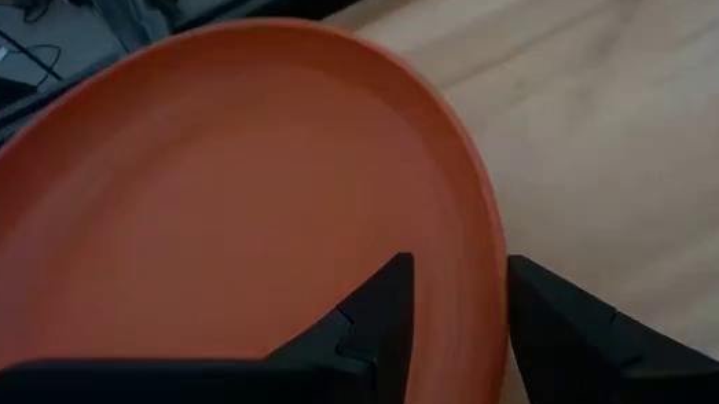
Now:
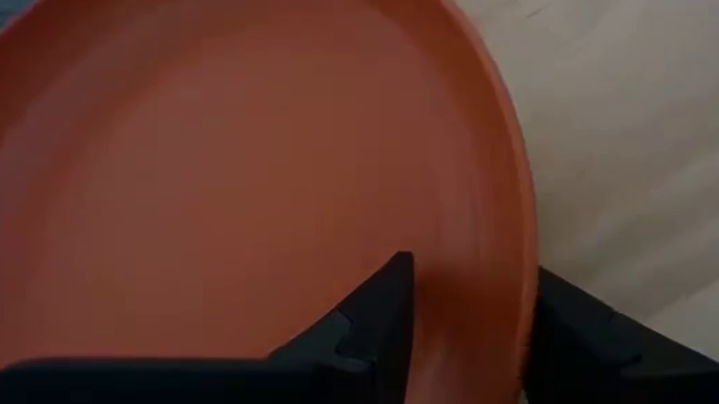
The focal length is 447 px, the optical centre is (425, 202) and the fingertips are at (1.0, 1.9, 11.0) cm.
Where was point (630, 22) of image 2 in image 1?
[603, 133]
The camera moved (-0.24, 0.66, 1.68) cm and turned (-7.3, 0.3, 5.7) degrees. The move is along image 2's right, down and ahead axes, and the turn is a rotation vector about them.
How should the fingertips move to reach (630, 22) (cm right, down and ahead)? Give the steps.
Match in image 1: (603, 133)
Lens distortion: small
Without the rotation = (603, 133) rotated by (7.3, -0.3, -5.7) degrees = (595, 55)
Shift in x = 595 - 630 = -35 px
Pixels from centre = 595 - 425 = 170 px
Depth = (focal length * move right - pixels from centre * move ahead) / shift = (447 * (-0.24) - 170 * 1.68) / (-35) = (-107.28 - 285.6) / (-35) = -392.88 / (-35) = 11.2 cm
Right of the camera = (x - centre x) * depth / focal length = (630 - 425) * 11.2 / 447 = 5.1 cm
Down from the camera = (y - centre y) * depth / focal length = (22 - 202) * 11.2 / 447 = -4.5 cm
From the fingertips = (right, down, depth) - fingertips = (5.1, -4.5, 11.2) - (1.0, 1.9, 11.0) = (4.1, -6.4, 0.2) cm
Is that point where the fingertips would close? no
